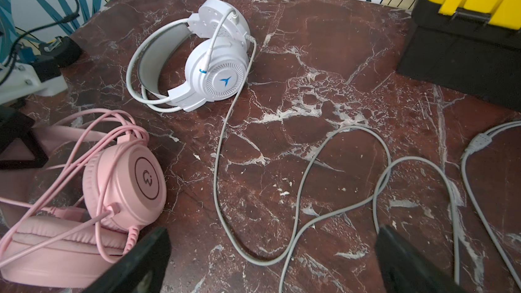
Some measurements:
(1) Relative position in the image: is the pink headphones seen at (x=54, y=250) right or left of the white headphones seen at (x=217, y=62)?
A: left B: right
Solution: A
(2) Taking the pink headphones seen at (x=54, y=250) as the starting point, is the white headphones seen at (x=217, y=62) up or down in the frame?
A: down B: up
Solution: B
